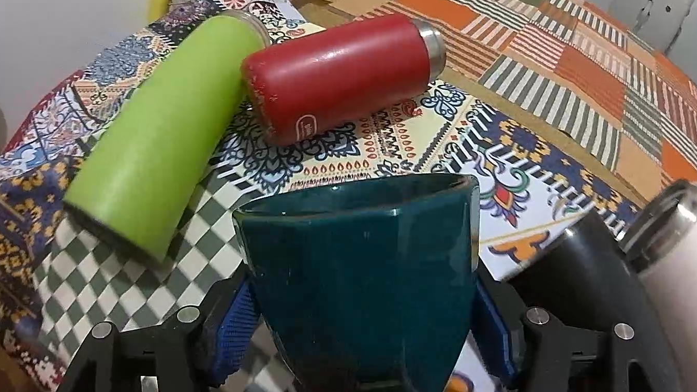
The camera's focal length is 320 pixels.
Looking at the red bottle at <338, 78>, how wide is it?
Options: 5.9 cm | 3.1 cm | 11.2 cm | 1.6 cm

5.9 cm

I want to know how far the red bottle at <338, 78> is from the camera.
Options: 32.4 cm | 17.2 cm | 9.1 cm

17.2 cm

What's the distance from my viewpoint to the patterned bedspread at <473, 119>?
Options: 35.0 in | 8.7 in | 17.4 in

8.7 in

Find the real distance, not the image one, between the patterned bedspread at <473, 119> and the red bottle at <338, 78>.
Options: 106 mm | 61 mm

106 mm

